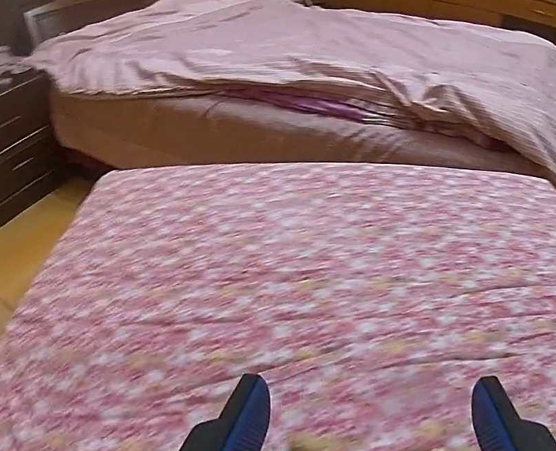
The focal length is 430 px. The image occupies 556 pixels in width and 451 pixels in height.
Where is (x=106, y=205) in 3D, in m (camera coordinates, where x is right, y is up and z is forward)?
(-0.198, 0.026, 0.463)

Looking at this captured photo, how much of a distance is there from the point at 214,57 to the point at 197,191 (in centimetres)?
94.0

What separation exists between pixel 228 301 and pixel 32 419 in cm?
17.8

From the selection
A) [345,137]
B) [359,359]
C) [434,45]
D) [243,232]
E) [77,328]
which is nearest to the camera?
[359,359]

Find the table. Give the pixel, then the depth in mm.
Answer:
(311, 266), 350 mm

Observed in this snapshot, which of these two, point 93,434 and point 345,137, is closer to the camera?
point 93,434

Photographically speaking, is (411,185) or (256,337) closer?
(256,337)

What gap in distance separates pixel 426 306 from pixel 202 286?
17.8cm

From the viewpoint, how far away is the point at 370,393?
24.6 centimetres

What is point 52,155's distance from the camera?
1670 mm

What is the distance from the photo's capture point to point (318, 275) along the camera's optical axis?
340 mm

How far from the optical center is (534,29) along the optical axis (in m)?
2.402

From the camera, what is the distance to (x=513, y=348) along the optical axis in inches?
10.26

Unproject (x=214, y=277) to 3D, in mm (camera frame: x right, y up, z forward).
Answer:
(-53, -42, 348)

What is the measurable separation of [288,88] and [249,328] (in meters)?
0.829

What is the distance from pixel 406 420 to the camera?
0.742 feet

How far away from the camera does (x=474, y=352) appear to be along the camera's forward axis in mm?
261

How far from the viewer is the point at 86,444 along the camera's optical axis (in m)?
0.228
